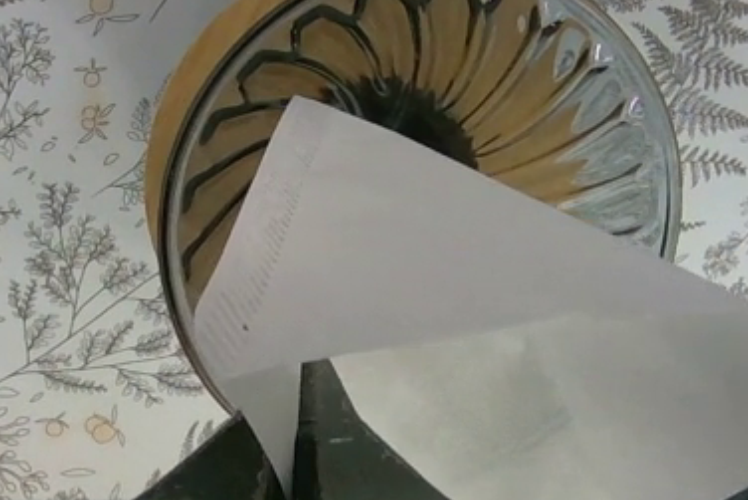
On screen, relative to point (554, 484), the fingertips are higher.
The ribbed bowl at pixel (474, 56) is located 8 cm from the end effector's fingertips.
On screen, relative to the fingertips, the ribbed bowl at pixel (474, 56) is higher.
